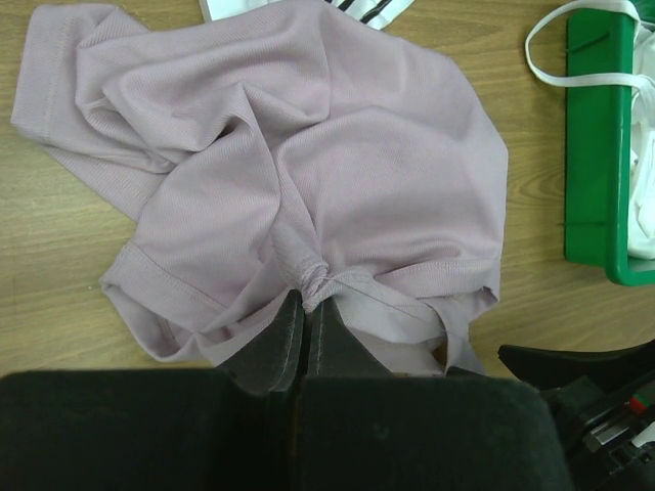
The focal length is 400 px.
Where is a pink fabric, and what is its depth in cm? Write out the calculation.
Position in the image: (285, 147)
Edges: (74, 173), (505, 192)
Span in the image = √((505 - 74)² + (192 - 173)²) = 431 px
Physical span ≈ 28.5 cm
Distance from the camera = focal length · physical span / span in the image = 400 · 28.5 / 431 = 26.5 cm
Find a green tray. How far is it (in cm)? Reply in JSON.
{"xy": [599, 43], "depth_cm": 31.8}
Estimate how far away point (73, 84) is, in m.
0.227
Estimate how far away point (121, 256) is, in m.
0.241
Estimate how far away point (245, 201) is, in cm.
24.3
